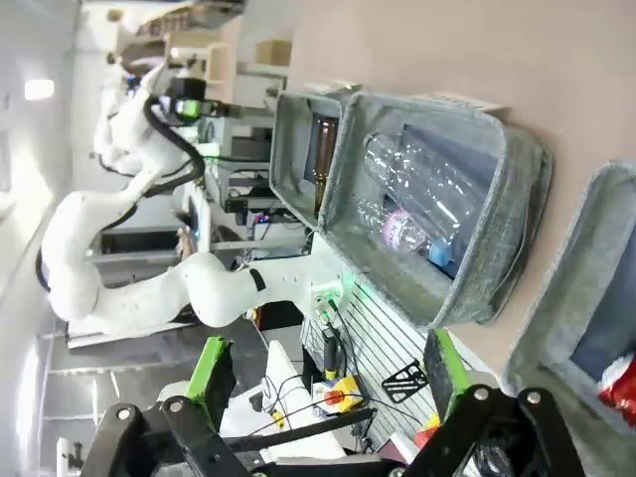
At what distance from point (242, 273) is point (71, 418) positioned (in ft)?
9.254

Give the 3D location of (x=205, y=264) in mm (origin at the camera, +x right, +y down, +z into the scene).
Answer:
(-262, 45, 807)

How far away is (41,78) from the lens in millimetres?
2731

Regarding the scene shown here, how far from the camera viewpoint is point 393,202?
54.0 centimetres

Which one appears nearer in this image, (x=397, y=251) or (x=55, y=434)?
(x=397, y=251)

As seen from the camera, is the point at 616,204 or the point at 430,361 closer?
the point at 430,361

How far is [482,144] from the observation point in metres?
0.383

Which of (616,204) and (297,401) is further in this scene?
(297,401)

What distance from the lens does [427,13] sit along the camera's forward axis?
434 millimetres

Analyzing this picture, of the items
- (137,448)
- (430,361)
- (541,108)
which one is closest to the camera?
(137,448)

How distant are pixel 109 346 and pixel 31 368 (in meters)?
0.876

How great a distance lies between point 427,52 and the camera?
450mm

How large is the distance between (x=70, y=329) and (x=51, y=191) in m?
1.643

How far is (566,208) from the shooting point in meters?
0.301

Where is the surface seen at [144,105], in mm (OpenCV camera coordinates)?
(-349, -280, 630)

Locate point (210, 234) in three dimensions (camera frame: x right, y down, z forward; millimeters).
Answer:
(-704, -74, 2277)

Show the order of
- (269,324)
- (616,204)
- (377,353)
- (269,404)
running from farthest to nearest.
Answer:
(269,324) > (269,404) > (377,353) > (616,204)

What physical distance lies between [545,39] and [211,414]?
435 millimetres

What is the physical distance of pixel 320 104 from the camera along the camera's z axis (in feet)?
2.325

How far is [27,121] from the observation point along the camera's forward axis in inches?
100.50

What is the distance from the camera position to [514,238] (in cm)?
31.3

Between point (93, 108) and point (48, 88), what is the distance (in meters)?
0.944

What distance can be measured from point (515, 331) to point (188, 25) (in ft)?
15.938
